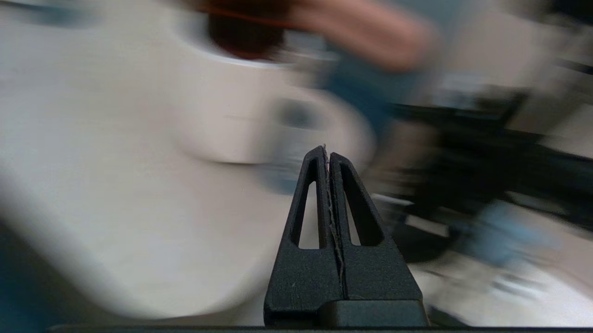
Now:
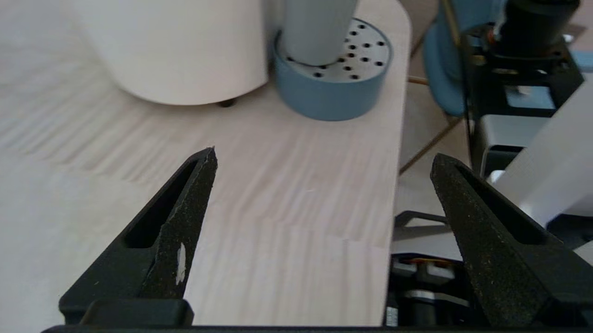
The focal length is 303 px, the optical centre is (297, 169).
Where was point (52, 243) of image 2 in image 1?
[128, 201]
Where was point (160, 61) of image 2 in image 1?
[208, 140]
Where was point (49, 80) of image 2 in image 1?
[152, 118]
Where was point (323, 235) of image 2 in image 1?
[244, 246]
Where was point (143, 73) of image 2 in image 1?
[199, 140]
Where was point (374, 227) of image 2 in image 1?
[269, 252]
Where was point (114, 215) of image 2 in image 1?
[158, 199]
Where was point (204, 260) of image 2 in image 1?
[188, 234]
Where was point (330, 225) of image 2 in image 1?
[250, 243]
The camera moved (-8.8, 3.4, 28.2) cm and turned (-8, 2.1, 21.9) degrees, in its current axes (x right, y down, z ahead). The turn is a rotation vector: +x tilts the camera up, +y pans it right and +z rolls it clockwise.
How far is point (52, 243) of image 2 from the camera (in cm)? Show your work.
In image 1: (128, 201)
Lens distortion: small
Without the rotation = (128, 201) rotated by (8, -2.1, -21.9) degrees = (133, 223)
Shift in x = 133 - 52 = 81 px
Pixels from centre = 133 - 297 = -164 px
Depth = (focal length * move right - pixels from centre * move ahead) / shift = (303 * (-8.8) - (-164) * 28.2) / 81 = (-2666.4 - (-4624.8)) / 81 = 1958.4 / 81 = 24.2 cm
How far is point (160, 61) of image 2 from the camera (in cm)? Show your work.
In image 1: (208, 140)
Lens distortion: small
Without the rotation = (208, 140) rotated by (8, -2.1, -21.9) degrees = (182, 136)
Shift in y = 136 - 61 = 75 px
Pixels from centre = 136 - 169 = -33 px
Depth = (focal length * move down - pixels from centre * move ahead) / shift = (303 * 3.4 - (-33) * 28.2) / 75 = (1030.2 - (-930.6)) / 75 = 1960.8 / 75 = 26.1 cm
